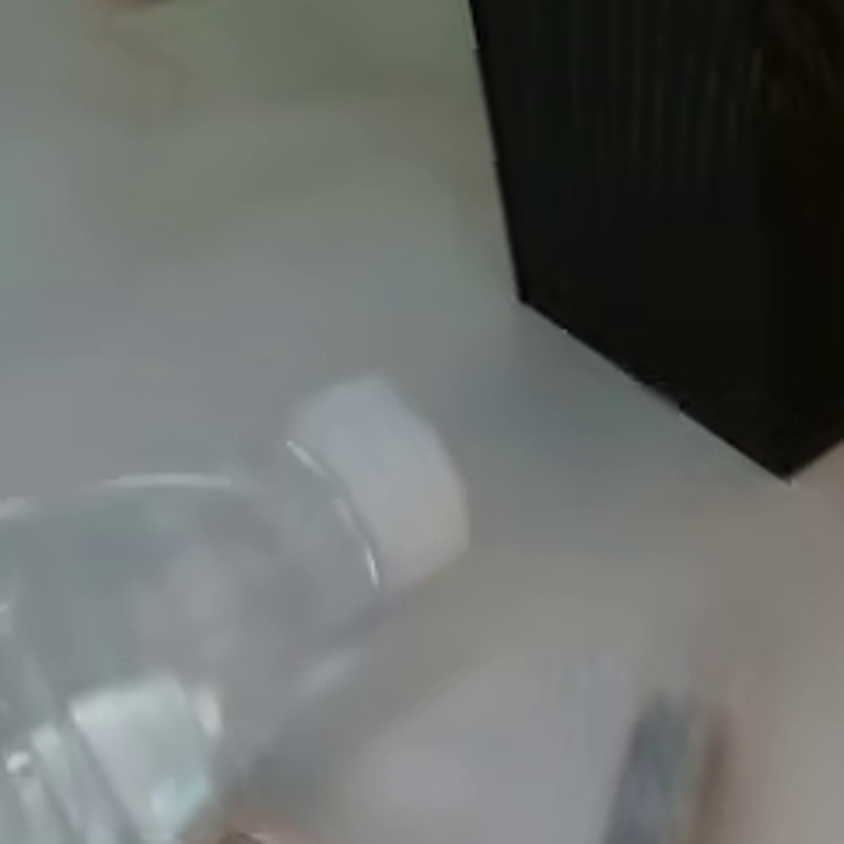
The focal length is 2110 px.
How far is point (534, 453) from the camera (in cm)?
36.6
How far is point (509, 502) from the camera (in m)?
0.358
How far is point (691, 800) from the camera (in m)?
0.296
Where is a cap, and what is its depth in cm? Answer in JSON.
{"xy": [355, 429], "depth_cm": 30.9}
